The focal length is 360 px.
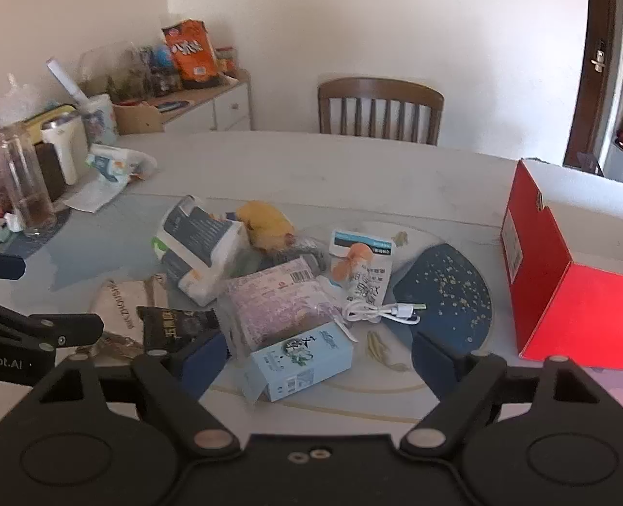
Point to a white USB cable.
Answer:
[382,312]

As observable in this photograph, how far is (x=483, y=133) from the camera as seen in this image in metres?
1.214

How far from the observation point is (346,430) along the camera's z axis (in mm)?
235

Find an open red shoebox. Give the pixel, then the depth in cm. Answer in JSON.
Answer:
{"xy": [610, 278], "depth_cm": 19.5}

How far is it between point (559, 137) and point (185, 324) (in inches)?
57.56

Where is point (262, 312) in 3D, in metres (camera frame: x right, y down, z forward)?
(-0.039, 0.047, 0.282)

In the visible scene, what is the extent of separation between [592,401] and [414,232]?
38.5 cm

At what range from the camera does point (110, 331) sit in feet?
0.874

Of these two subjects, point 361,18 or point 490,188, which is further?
point 361,18

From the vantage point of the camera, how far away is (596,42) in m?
1.864

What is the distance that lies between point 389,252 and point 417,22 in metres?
1.073

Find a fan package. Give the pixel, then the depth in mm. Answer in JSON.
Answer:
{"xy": [363, 268], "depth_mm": 352}

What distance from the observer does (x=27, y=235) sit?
44.4 centimetres

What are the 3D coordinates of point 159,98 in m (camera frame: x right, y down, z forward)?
(-0.526, -0.530, 1.084)

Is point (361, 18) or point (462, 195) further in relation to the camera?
point (361, 18)

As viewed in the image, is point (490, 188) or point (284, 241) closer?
point (284, 241)

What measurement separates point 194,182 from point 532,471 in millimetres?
590

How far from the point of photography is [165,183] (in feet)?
1.858

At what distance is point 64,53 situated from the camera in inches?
27.66

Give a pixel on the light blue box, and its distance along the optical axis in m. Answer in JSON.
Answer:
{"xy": [294, 362], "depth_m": 0.247}

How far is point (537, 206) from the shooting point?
29.3 cm
